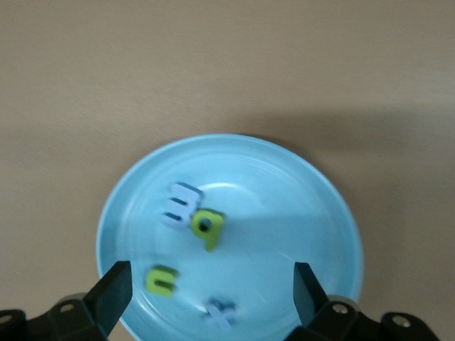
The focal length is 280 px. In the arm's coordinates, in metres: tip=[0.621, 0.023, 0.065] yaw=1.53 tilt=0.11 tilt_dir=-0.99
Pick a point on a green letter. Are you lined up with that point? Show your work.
Green letter: pixel (208, 229)
Where the gripper would land: (224, 237)
Offset right in the image ≈ -0.011 m
Offset up in the image ≈ 0.009 m
Image right, in the arm's axes = (cos(yaw), sin(yaw)) = (cos(1.53), sin(1.53)) = (0.041, 0.999)
Image up, in the arm's axes = (-sin(yaw), cos(yaw)) = (-0.999, 0.041)
Move = offset right × image right + offset up × image up = -0.011 × (0.041, 0.999) + 0.009 × (-0.999, 0.041) = (-0.009, -0.011) m
New position = tip + move = (0.621, 0.023) + (-0.009, -0.011) = (0.612, 0.012) m
Length of the move = √((-0.009)² + (-0.011)²) = 0.014 m
Lined up (within 0.02 m)? 0.014 < 0.02, so yes
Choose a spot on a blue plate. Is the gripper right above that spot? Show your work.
Blue plate: pixel (284, 192)
Where the gripper would land: (224, 237)
Offset right in the image ≈ 0.048 m
Offset up in the image ≈ 0.039 m
Image right, in the arm's axes = (cos(yaw), sin(yaw)) = (cos(1.53), sin(1.53)) = (0.041, 0.999)
Image up, in the arm's axes = (-sin(yaw), cos(yaw)) = (-0.999, 0.041)
Move = offset right × image right + offset up × image up = 0.048 × (0.041, 0.999) + 0.039 × (-0.999, 0.041) = (-0.037, 0.050) m
New position = tip + move = (0.621, 0.023) + (-0.037, 0.050) = (0.584, 0.073) m
Length of the move = √((-0.037)² + 0.050²) = 0.062 m
Lined up (within 0.02 m)? 0.062 ≥ 0.02, so no
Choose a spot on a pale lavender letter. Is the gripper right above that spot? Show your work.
Pale lavender letter: pixel (180, 206)
Where the gripper would land: (224, 237)
Offset right in the image ≈ -0.033 m
Offset up in the image ≈ 0.028 m
Image right, in the arm's axes = (cos(yaw), sin(yaw)) = (cos(1.53), sin(1.53)) = (0.041, 0.999)
Image up, in the arm's axes = (-sin(yaw), cos(yaw)) = (-0.999, 0.041)
Move = offset right × image right + offset up × image up = -0.033 × (0.041, 0.999) + 0.028 × (-0.999, 0.041) = (-0.029, -0.032) m
New position = tip + move = (0.621, 0.023) + (-0.029, -0.032) = (0.592, -0.009) m
Length of the move = √((-0.029)² + (-0.032)²) = 0.043 m
Lined up (within 0.02 m)? 0.043 ≥ 0.02, so no
